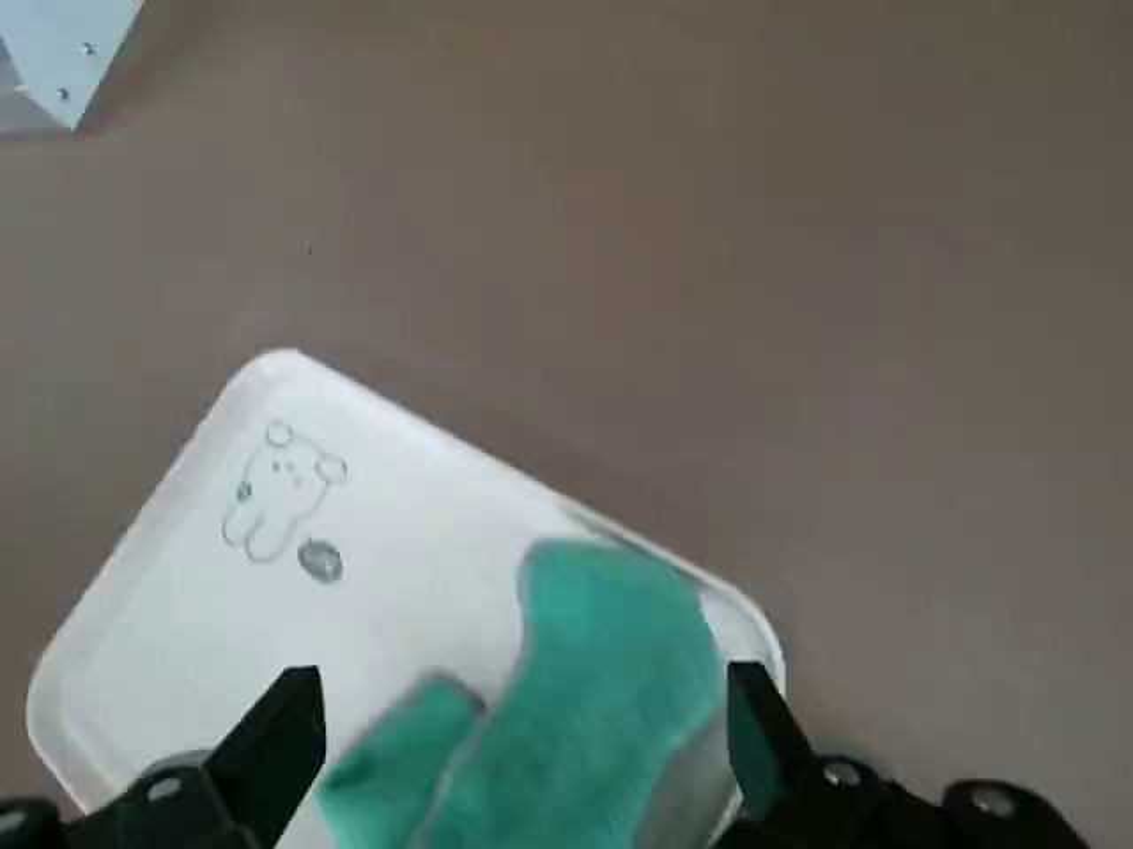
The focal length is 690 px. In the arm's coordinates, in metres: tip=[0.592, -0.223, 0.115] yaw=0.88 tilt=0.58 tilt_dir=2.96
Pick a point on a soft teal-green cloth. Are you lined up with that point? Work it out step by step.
Soft teal-green cloth: pixel (620, 673)
Spot straight below the gripper: (619, 678)
Error right in the picture: about -0.001 m
Error up in the picture: about 0.002 m
Picture right, in the arm's axes = (cos(yaw), sin(yaw)) = (cos(0.88), sin(0.88)) = (0.637, 0.771)
Picture up, in the arm's axes = (-sin(yaw), cos(yaw)) = (-0.771, 0.637)
Move = error right * picture right + error up * picture up = -0.001 * (0.637, 0.771) + 0.002 * (-0.771, 0.637) = (-0.002, 0.001) m
New position = tip + move = (0.592, -0.223) + (-0.002, 0.001) = (0.590, -0.222) m
Distance to move = sqrt((-0.002)^2 + 0.001^2) = 0.002 m
Lined up (within 0.02 m)? 0.002 < 0.02, so yes
